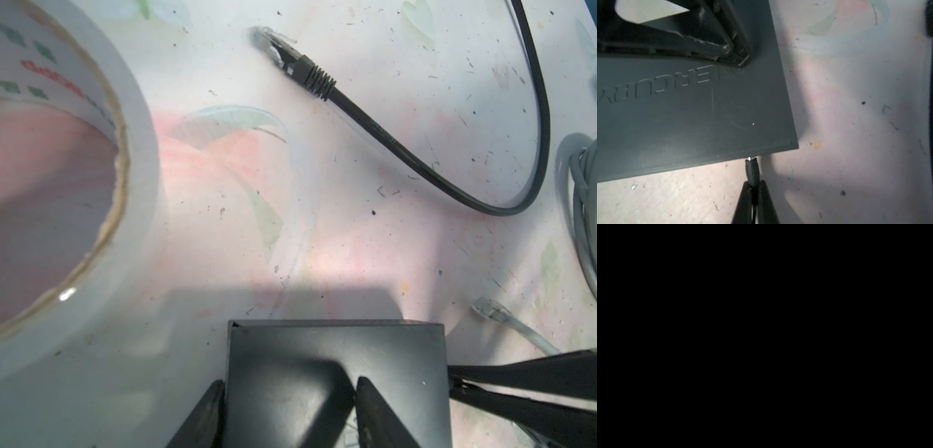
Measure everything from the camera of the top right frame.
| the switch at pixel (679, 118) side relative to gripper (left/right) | Left. |
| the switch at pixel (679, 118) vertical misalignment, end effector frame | Up by 4 centimeters. |
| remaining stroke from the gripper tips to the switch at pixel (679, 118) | 2 centimeters. |
